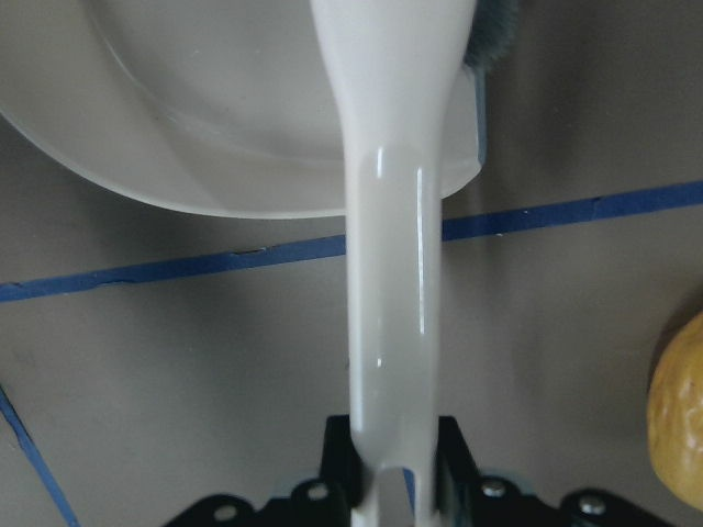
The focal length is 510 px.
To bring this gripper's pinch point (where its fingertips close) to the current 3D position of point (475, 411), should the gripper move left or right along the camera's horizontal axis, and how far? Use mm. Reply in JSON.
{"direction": "right", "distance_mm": 50}

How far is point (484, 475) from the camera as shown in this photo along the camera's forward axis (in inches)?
4.66

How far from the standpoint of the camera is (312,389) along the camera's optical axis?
270 mm

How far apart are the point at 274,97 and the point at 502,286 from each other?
0.128m

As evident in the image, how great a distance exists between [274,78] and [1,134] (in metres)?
0.136

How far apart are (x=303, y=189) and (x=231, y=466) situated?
0.617 ft

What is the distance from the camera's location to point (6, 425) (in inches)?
12.49

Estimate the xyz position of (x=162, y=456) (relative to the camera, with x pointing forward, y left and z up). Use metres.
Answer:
(0.308, 0.115, -0.116)

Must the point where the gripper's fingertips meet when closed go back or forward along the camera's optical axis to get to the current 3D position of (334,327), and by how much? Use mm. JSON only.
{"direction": "forward", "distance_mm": 92}

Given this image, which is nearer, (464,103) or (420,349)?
(420,349)

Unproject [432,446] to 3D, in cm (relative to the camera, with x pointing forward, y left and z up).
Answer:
(13.0, -2.0, -4.6)

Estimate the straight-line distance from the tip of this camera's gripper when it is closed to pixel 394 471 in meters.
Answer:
0.027

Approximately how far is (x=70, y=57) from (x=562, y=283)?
0.716 feet

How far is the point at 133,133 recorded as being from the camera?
19.4cm

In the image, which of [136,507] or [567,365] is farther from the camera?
[136,507]

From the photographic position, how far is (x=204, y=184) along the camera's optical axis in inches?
7.68

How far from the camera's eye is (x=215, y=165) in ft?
0.676

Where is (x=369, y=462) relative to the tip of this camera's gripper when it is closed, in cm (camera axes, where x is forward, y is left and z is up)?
(-3.1, 0.8, 0.8)

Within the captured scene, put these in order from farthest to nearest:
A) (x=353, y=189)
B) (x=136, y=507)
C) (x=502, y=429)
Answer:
(x=136, y=507) → (x=502, y=429) → (x=353, y=189)

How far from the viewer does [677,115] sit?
19.1 centimetres

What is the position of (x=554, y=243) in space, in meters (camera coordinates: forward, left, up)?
(0.218, -0.086, 0.009)

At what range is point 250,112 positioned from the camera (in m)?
0.210

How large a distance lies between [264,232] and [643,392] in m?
0.195

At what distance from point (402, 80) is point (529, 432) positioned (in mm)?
210

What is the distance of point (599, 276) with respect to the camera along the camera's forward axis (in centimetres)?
22.1

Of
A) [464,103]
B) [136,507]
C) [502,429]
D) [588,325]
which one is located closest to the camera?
[464,103]
